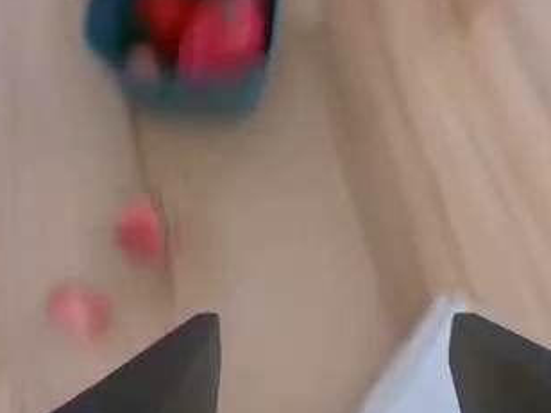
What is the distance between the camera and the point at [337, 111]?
Maybe 36.8 centimetres.
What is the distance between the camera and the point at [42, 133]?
Maybe 35.6 centimetres.
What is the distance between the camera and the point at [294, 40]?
Maybe 38.8 centimetres.
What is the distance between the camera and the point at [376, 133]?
Maybe 36.3 centimetres.
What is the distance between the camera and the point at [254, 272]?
Maybe 32.5 centimetres.
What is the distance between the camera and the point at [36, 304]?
Maybe 31.5 centimetres.
